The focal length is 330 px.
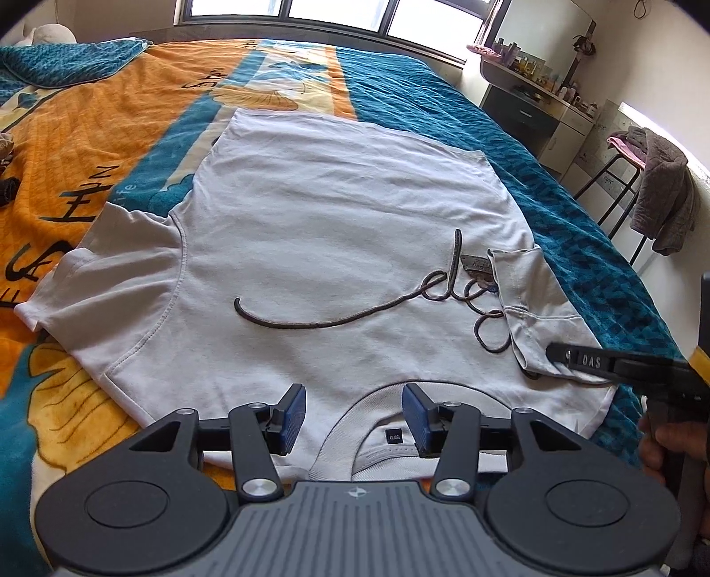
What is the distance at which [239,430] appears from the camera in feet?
0.272

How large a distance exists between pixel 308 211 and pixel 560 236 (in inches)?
14.38

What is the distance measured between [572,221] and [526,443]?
1.680ft

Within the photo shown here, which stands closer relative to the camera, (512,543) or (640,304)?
(512,543)

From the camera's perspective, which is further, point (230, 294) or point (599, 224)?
point (599, 224)

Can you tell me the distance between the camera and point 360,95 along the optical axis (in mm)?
661

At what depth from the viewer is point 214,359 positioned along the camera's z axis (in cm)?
20.0

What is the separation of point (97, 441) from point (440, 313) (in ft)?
0.871

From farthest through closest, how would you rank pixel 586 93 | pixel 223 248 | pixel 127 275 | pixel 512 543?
pixel 586 93 → pixel 223 248 → pixel 127 275 → pixel 512 543

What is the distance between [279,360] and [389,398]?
7.6cm

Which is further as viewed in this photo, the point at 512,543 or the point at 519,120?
the point at 519,120

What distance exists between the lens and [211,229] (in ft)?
0.889

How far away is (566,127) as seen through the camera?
5.271 ft

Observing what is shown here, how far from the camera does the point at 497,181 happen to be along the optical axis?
484mm

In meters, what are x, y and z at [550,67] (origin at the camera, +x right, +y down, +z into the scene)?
(1.396, -1.776, 1.586)

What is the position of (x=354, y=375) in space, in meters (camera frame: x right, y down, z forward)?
(-0.003, 0.042, 0.217)

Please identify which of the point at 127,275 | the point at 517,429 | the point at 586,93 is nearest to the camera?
the point at 517,429

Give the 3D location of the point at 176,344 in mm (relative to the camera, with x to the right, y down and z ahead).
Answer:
(-123, 22, 199)

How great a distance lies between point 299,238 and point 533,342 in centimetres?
23.3

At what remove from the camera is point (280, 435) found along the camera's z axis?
0.097m

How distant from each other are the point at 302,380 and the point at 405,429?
72 mm

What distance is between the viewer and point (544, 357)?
0.260 m

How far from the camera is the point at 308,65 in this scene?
0.786 meters
